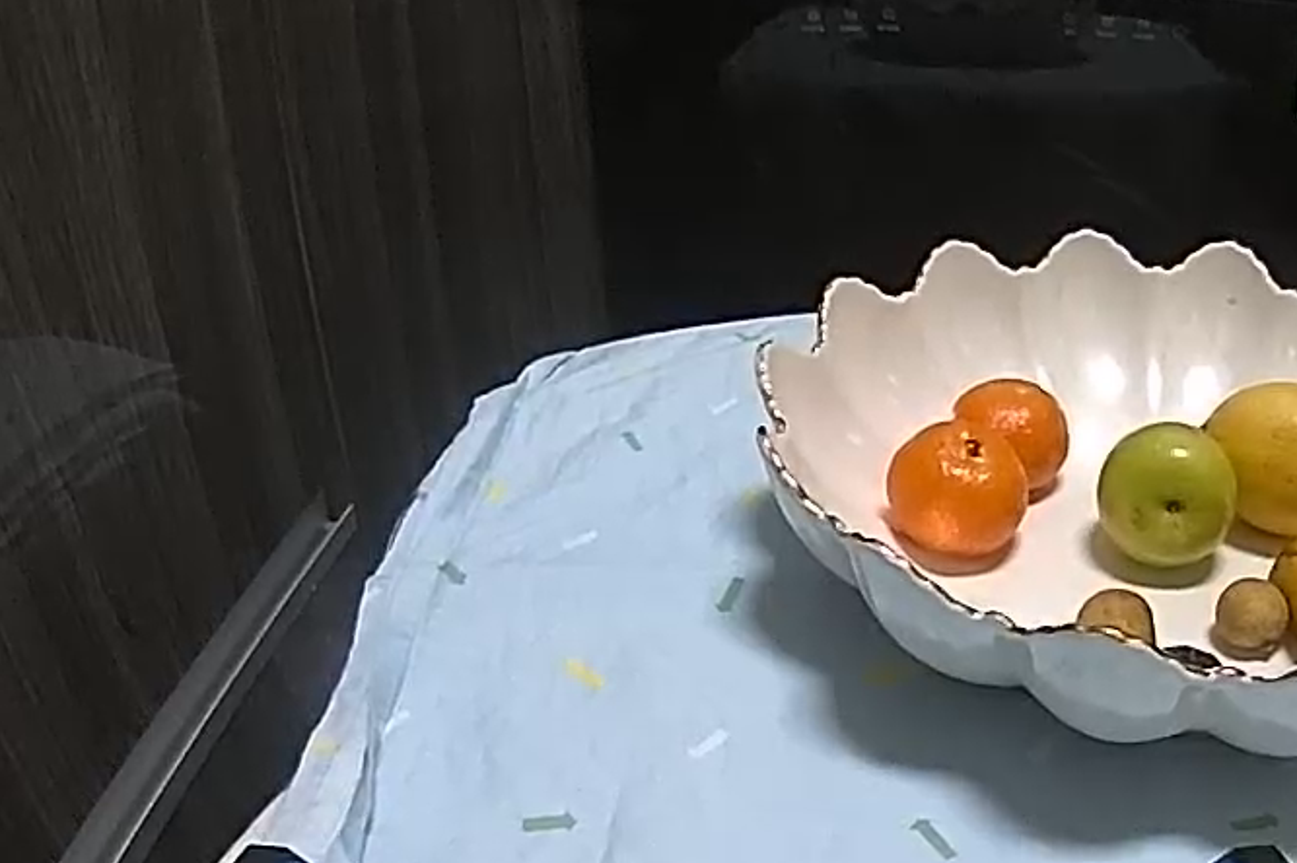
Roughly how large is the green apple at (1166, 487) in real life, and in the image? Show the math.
Actual size ~ 4.7 cm
Edges: (1166, 422), (1166, 568)
Size in pixels = 568 - 422 = 146 px
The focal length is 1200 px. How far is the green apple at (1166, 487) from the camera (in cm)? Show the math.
Depth = focal length * actual size / size in pixels = 1200 * 4.7 / 146 = 38.6 cm
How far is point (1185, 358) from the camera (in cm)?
48.2
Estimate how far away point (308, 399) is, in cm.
54.6
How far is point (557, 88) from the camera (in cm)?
84.9
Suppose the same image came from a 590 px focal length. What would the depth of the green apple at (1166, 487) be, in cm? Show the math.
Depth = focal length * actual size / size in pixels = 590 * 4.7 / 146 = 19.0 cm
